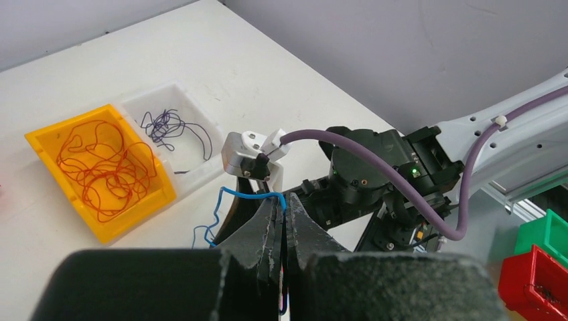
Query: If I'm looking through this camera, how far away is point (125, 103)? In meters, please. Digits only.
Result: 0.468
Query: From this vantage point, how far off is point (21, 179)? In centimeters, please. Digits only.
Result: 43.7
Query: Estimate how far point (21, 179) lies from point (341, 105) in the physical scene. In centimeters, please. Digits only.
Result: 65.0
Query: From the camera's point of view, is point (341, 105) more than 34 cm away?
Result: yes
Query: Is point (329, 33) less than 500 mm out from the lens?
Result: no
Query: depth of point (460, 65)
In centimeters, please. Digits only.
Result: 63.7
